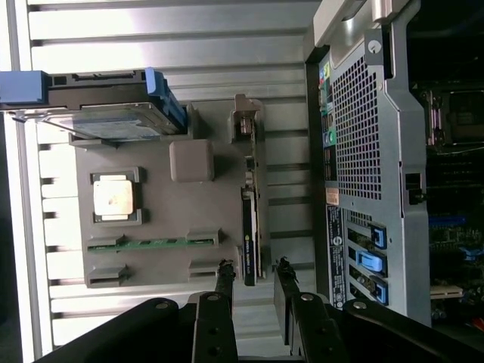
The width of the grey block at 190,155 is 3.0 cm.
